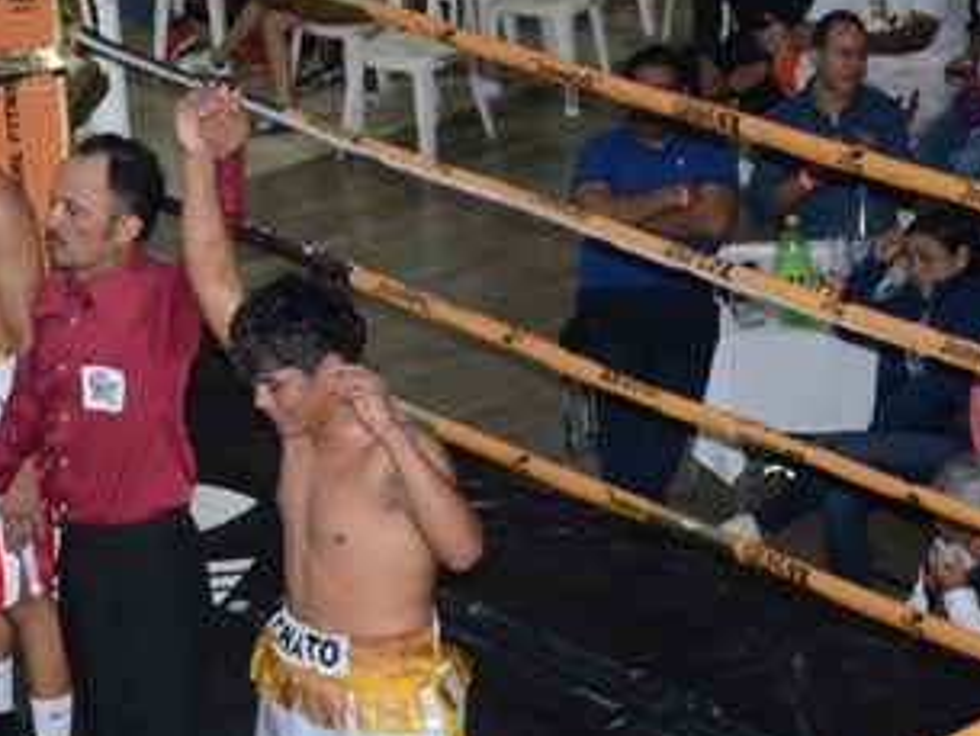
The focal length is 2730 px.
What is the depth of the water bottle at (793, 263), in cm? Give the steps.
Endpoints: (787, 214), (800, 327)
Actual size ≈ 25.6 cm
Size in pixels = √((800 − 787)² + (327 − 214)²) = 114 px
Distance = focal length × actual size / size in pixels = 2730 × 25.6 / 114 = 613.1 cm
